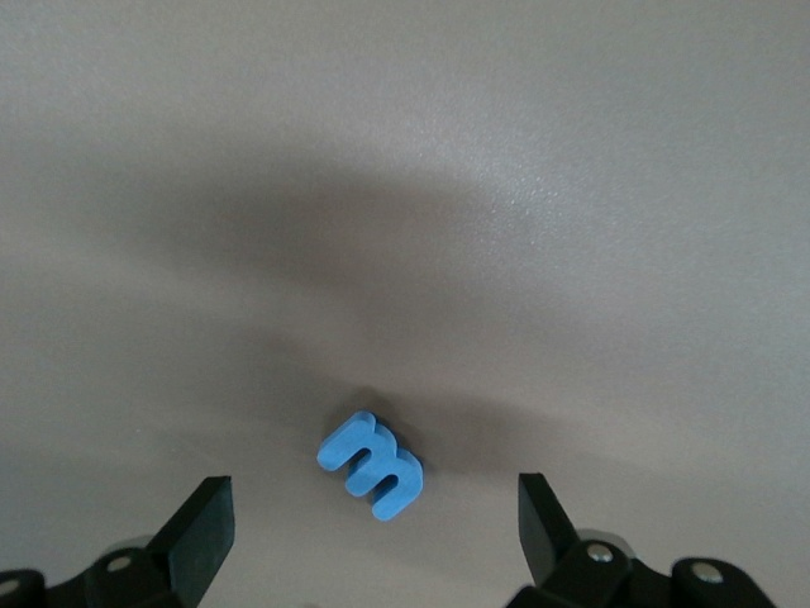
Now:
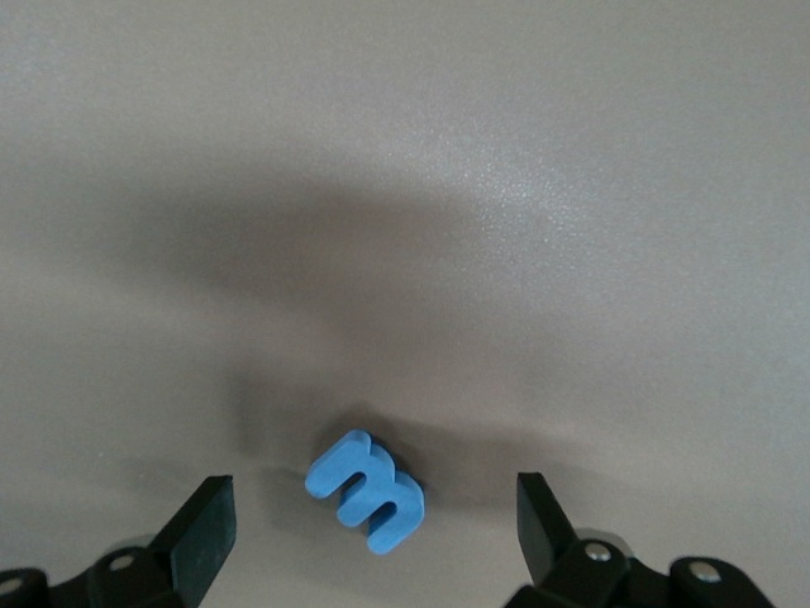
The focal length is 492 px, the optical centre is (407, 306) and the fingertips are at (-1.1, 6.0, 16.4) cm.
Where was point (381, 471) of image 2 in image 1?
[385, 448]
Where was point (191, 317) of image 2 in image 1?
[213, 299]
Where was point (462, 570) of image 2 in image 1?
[458, 536]
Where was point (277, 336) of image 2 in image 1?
[291, 319]
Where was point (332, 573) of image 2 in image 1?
[341, 536]
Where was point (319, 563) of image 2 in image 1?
[330, 527]
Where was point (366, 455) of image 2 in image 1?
[371, 433]
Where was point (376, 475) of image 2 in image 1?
[380, 451]
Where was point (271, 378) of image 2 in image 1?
[285, 359]
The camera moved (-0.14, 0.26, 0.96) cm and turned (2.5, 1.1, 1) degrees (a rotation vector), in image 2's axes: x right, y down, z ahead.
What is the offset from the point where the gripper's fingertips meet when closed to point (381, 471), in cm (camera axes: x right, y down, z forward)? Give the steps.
Match in image 1: (385, 448)
Lens distortion: small
With the camera's turn undone = (385, 448) rotated by (-2.5, -1.1, -1) degrees = (378, 472)
Parallax in x = 378 - 381 = -3 px, too small to triangulate
Estimated depth ≈ 15.0 cm
Right of the camera = (x - centre x) * depth / focal length = (381 - 407) * 15.0 / 492 = -0.8 cm
Down from the camera = (y - centre y) * depth / focal length = (471 - 306) * 15.0 / 492 = 5.0 cm
Offset = (right, down, depth) - fingertips = (-0.8, 5.0, 15.0) - (-1.1, 6.0, 16.4) = (0.3, -1.0, -1.4) cm
Is that point where the fingertips would close? maybe
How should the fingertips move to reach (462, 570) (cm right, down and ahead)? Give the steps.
Match in image 1: (458, 536)
Lens distortion: small
With the camera's turn undone = (458, 536) rotated by (-2.5, -1.1, -1) degrees = (454, 561)
Parallax in y = 561 - 570 = -9 px, too small to triangulate
Estimated depth ≈ 16.4 cm
Right of the camera = (x - centre x) * depth / focal length = (462 - 407) * 16.4 / 492 = 1.8 cm
Down from the camera = (y - centre y) * depth / focal length = (570 - 306) * 16.4 / 492 = 8.8 cm
Offset = (right, down, depth) - fingertips = (1.8, 8.8, 16.4) - (-1.1, 6.0, 16.4) = (2.9, 2.8, 0.0) cm
Is that point where the fingertips would close? no
